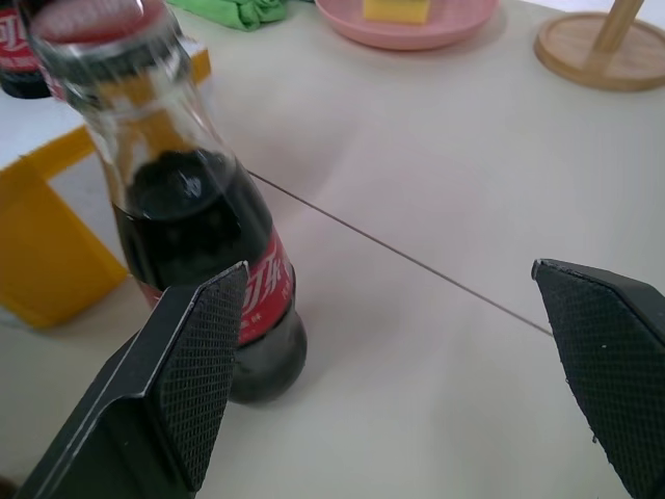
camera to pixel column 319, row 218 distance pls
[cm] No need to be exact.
29 centimeters.

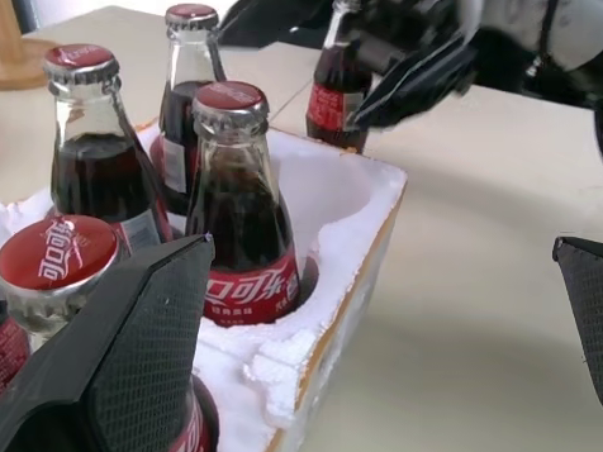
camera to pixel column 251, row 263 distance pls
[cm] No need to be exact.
22 centimeters.

